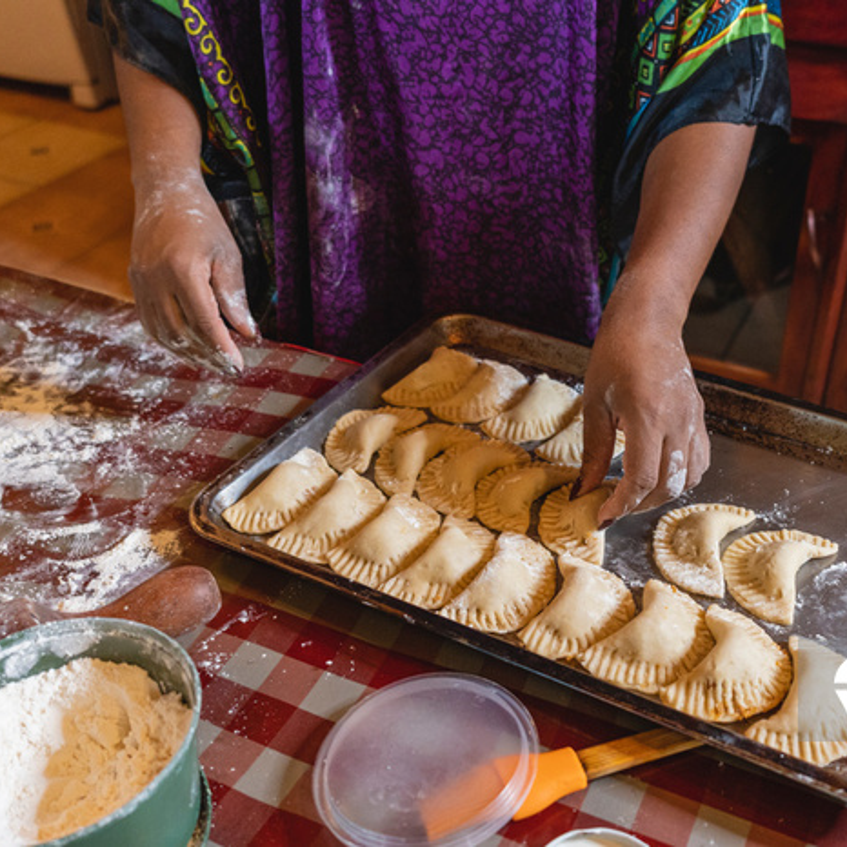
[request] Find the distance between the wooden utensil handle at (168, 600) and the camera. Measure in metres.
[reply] 0.849 metres
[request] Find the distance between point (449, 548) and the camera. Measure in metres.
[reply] 0.990 metres
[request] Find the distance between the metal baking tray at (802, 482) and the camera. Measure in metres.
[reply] 1.055 metres
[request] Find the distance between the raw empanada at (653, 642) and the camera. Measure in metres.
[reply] 0.896 metres
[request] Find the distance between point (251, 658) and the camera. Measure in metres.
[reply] 0.878 metres
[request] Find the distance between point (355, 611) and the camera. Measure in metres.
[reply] 0.920 metres
